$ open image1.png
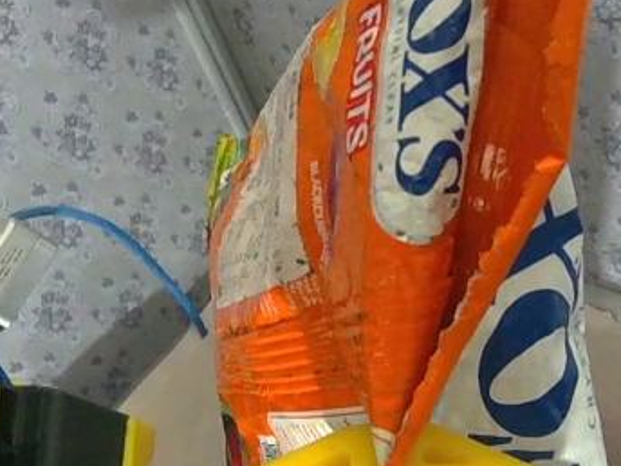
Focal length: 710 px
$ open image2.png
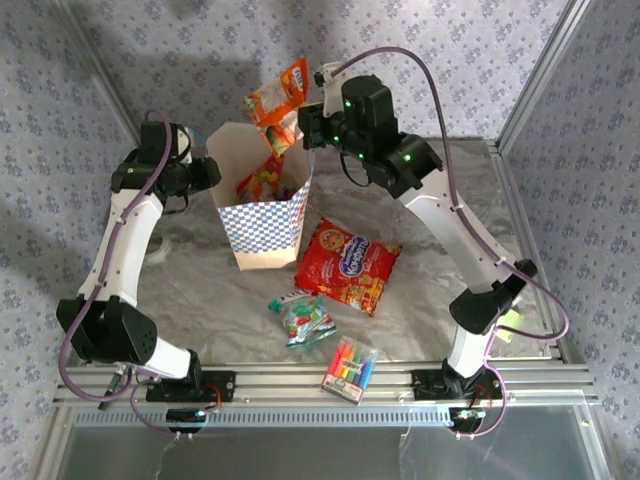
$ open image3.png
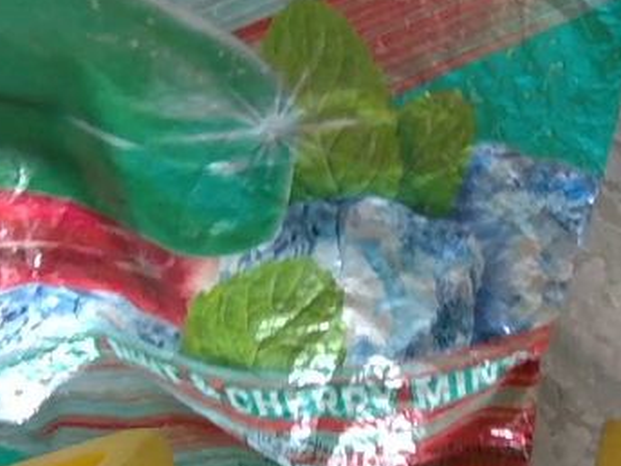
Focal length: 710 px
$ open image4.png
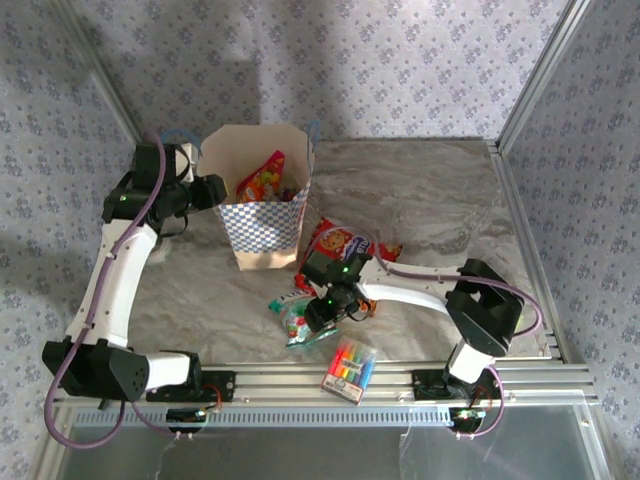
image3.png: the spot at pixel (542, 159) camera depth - 8 cm
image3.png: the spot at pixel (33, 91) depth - 8 cm
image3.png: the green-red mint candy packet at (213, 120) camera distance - 8 cm
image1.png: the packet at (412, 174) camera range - 8 cm
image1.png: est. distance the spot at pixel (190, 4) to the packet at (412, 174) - 70 cm
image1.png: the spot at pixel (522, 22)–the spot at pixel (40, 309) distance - 71 cm
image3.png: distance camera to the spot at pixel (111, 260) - 9 cm
